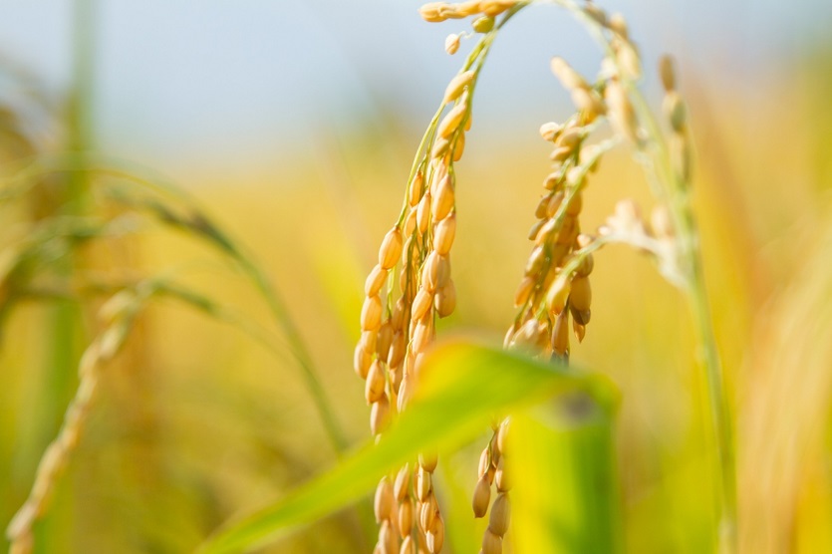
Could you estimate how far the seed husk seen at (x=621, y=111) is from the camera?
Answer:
Maybe 6.6 inches.
